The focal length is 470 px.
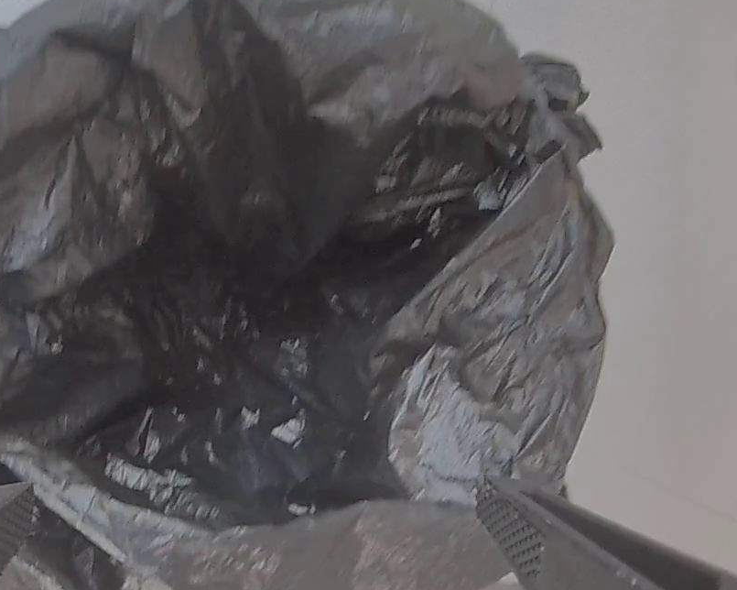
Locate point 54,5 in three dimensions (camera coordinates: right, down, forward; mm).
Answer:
(-85, -83, 99)

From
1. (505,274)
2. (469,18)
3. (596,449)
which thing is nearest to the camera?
(469,18)

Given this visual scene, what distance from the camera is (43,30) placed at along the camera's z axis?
97 millimetres

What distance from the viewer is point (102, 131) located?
117mm

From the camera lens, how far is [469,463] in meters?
0.16

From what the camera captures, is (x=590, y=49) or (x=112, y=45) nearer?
(x=112, y=45)

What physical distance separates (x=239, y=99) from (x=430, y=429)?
12.4 cm

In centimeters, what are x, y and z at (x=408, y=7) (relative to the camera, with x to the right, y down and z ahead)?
(1.5, -8.3, 12.6)

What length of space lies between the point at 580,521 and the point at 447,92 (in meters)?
0.11

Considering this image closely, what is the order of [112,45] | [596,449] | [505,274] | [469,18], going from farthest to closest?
[596,449]
[505,274]
[469,18]
[112,45]

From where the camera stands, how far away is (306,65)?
123 millimetres

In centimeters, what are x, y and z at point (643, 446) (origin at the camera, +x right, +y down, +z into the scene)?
(35.9, 19.4, 58.2)

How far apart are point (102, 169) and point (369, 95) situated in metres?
0.08

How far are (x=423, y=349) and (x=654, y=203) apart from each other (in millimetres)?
567

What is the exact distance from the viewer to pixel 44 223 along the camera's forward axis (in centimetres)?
11.5

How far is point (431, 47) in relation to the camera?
12.8cm

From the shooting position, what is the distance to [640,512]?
594 millimetres

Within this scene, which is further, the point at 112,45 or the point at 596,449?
the point at 596,449

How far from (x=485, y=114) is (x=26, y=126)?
0.14m

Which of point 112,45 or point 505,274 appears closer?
point 112,45

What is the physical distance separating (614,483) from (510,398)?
51.0 centimetres

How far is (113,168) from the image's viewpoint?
0.13 meters

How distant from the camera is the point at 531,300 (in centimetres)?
16.4
